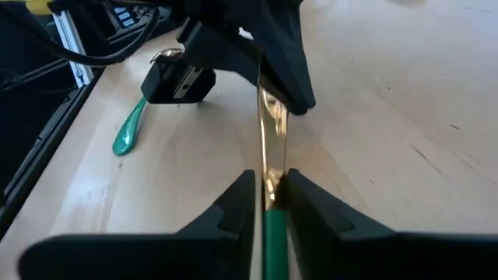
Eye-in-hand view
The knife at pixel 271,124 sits 14.4 cm from the camera.
